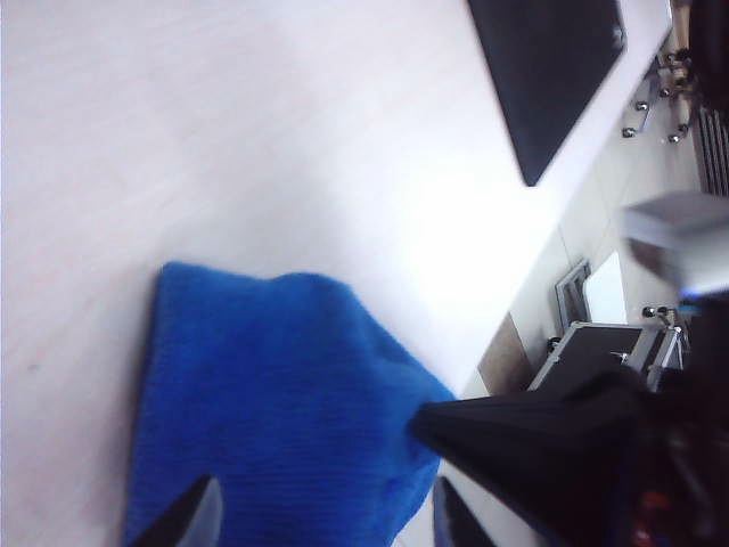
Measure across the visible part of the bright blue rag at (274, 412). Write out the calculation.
True size ~ 9.2 cm
Opposite edges: (140, 402), (406, 423)
Size in the image = sqrt((406 - 140)**2 + (423 - 402)**2) = 267 px
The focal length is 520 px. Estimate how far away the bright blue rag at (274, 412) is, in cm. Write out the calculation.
Depth = focal length * true size / size in the image = 520 * 9.2 / 267 = 17.9 cm
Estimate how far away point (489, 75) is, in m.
0.35
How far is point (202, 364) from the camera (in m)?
0.17
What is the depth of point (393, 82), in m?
0.27
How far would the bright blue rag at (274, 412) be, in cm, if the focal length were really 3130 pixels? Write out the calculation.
Depth = focal length * true size / size in the image = 3130 * 9.2 / 267 = 107.9 cm
